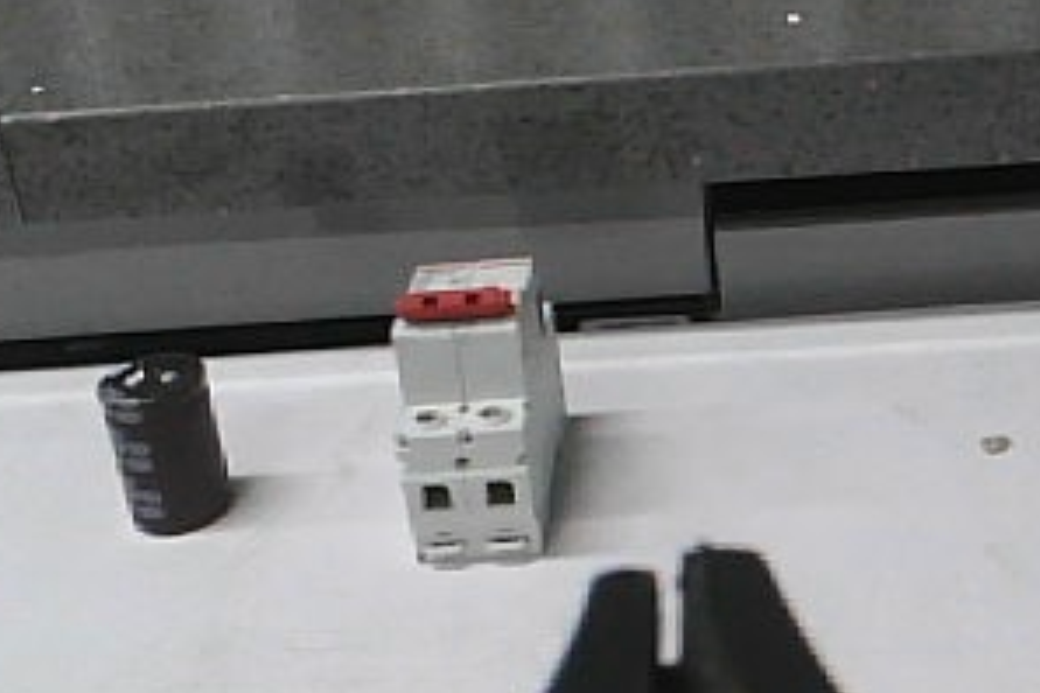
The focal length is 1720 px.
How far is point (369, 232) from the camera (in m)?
0.588
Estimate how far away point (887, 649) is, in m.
0.427
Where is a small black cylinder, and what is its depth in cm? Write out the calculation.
Pixel: (152, 400)
Opposite edges: (144, 357), (191, 529)
Span in the image = √((191 - 144)² + (529 - 357)²) = 178 px
Actual span ≈ 5.2 cm
Distance from the camera = focal length × actual span / span in the image = 1720 × 5.2 / 178 = 50.2 cm
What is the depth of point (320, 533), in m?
0.502
